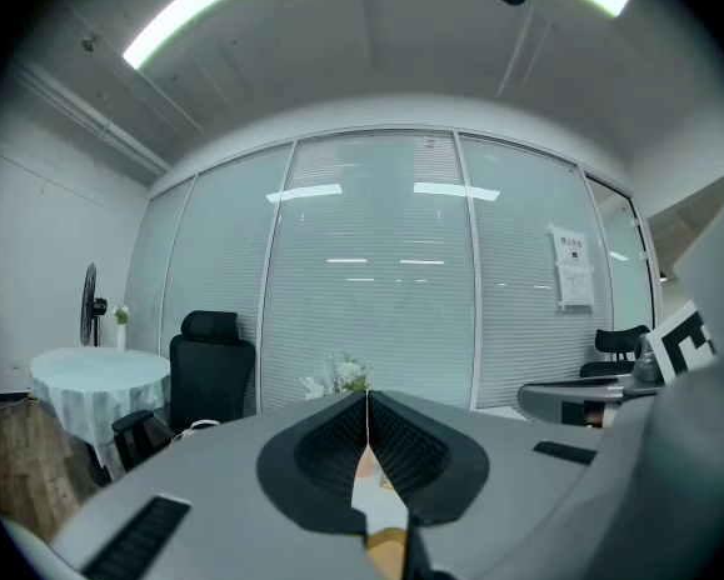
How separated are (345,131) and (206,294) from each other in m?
1.41

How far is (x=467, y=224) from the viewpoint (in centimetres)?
86.8

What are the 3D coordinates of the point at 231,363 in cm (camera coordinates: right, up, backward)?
(-67.8, -37.3, -83.6)

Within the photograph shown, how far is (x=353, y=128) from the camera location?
41.69 inches

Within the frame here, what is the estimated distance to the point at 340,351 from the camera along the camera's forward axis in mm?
866

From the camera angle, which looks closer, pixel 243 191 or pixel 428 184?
pixel 428 184

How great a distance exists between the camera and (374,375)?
2.703ft

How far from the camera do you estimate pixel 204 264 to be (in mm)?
1094

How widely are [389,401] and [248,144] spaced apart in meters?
1.96

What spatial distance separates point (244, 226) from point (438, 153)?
1.29m

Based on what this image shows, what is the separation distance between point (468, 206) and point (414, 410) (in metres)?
1.09

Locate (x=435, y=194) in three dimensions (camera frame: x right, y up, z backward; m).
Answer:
(0.394, 0.523, -0.921)

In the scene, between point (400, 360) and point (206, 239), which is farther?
point (206, 239)

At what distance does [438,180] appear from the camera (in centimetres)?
93.3

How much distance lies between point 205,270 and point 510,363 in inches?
74.03

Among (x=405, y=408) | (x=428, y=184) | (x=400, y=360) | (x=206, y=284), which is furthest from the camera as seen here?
(x=206, y=284)

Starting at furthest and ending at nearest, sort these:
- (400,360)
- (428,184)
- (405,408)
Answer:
(428,184)
(400,360)
(405,408)

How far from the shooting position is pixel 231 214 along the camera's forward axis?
112.3 centimetres

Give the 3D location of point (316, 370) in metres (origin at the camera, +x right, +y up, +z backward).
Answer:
(-0.223, -0.394, -0.868)

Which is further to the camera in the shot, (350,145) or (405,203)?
(350,145)

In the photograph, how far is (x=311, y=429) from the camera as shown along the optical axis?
0.208 feet

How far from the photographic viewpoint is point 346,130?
1060 mm

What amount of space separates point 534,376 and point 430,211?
101.5cm
